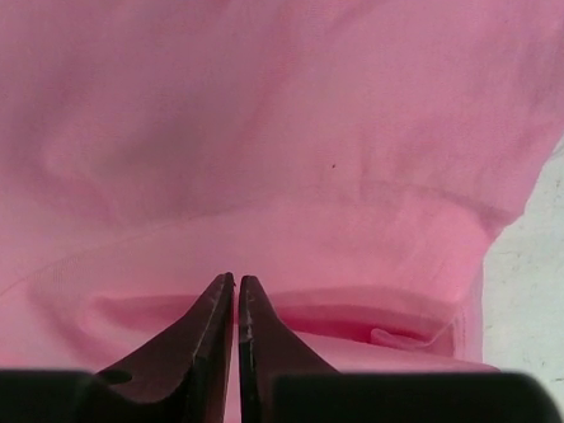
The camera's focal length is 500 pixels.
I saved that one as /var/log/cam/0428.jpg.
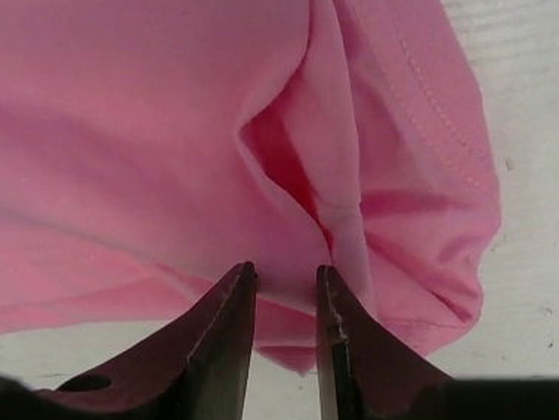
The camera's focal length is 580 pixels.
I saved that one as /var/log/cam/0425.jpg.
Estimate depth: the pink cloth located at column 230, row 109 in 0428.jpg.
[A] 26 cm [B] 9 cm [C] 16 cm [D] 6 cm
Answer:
C
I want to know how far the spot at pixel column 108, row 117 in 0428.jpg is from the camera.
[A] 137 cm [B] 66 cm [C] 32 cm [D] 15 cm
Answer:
D
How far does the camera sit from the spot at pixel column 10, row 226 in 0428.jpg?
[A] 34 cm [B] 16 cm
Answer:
B
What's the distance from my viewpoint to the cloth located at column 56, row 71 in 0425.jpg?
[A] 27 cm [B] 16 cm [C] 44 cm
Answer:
B
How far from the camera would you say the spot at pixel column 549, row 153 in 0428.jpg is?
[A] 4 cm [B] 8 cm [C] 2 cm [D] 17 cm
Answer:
D
